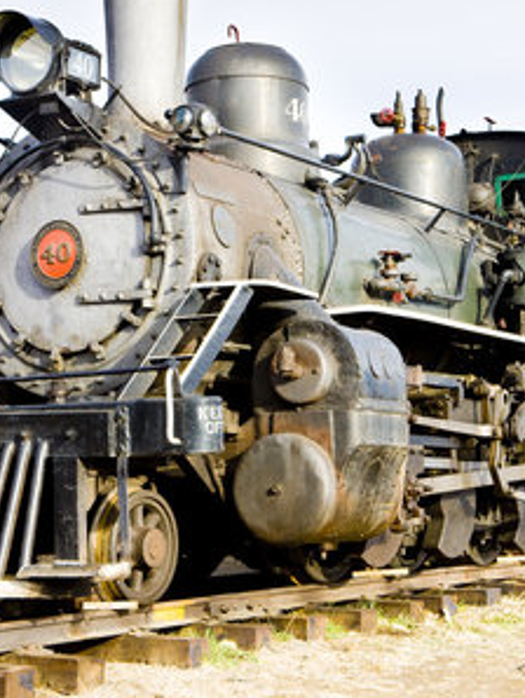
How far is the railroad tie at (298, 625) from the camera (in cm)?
613.3
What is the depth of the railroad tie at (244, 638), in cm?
581.6
